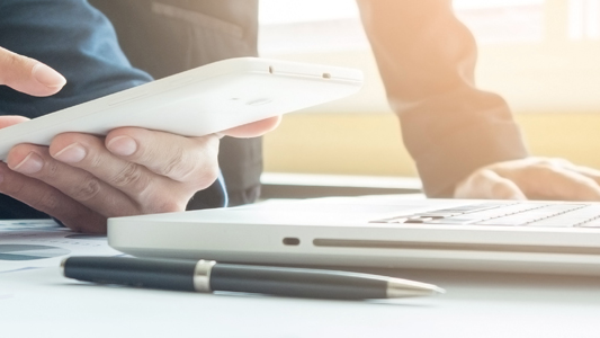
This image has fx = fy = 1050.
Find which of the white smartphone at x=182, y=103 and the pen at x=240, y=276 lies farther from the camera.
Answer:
It would be the white smartphone.
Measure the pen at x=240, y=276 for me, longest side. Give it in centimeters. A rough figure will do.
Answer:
Around 12cm, longest side.
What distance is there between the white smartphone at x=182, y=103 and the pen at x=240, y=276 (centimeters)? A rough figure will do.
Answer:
I get 13cm.
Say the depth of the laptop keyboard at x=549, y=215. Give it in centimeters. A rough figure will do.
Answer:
That's 48cm.
